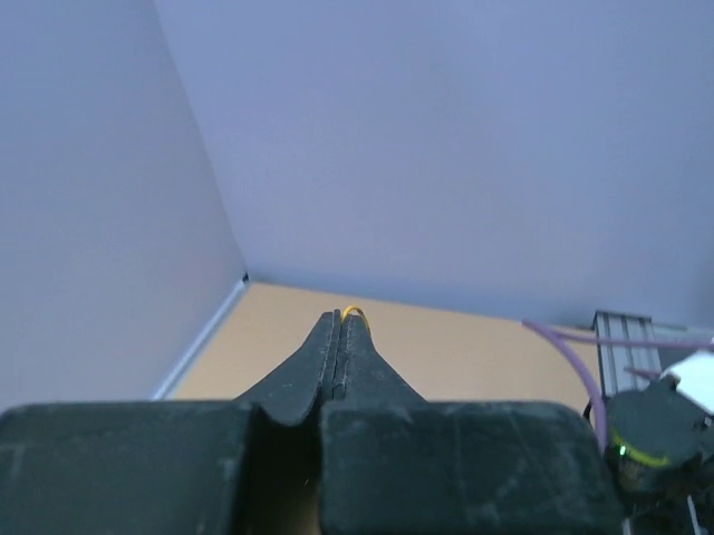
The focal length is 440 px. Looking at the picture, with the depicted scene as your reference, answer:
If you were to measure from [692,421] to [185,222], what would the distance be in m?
0.756

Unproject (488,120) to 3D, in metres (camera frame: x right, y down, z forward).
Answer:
(0.183, -0.219, 0.621)

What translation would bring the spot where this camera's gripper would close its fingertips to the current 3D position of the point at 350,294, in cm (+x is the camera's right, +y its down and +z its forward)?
(-1.4, 2.8, 77.6)

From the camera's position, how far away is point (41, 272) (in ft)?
1.782

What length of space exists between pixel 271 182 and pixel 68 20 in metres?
0.371

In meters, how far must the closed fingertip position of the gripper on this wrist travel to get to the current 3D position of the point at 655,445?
0.277

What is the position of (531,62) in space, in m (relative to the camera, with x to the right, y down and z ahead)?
(0.220, -0.271, 0.556)

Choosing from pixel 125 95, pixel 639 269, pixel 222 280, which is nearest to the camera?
pixel 125 95

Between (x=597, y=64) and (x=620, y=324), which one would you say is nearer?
(x=597, y=64)

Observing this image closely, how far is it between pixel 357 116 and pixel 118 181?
367 millimetres

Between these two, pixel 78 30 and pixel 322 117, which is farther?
pixel 322 117

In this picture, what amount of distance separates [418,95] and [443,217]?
211mm

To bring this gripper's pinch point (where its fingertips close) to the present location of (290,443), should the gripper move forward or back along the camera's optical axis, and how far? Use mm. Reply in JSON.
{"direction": "back", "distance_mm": 104}

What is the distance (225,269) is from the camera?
93.0 cm

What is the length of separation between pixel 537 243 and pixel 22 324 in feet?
2.445

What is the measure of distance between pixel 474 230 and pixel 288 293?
420mm

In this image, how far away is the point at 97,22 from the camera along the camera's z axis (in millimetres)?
561

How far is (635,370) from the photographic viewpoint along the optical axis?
2.222 feet

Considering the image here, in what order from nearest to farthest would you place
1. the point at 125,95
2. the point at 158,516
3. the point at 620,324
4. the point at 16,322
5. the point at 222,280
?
the point at 158,516 < the point at 16,322 < the point at 125,95 < the point at 620,324 < the point at 222,280

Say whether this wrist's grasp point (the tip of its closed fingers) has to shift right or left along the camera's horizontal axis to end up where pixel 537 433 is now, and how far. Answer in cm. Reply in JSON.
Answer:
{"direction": "right", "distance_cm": 1.9}

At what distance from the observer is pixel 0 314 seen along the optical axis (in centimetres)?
50.5

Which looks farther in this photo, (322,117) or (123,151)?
(322,117)

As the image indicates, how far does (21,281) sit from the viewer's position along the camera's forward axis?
0.521m

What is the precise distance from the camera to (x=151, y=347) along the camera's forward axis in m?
0.753

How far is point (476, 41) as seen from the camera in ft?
1.837

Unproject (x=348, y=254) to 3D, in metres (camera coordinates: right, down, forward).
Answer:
(-0.023, -0.038, 0.873)

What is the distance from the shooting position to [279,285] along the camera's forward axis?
3.170 ft
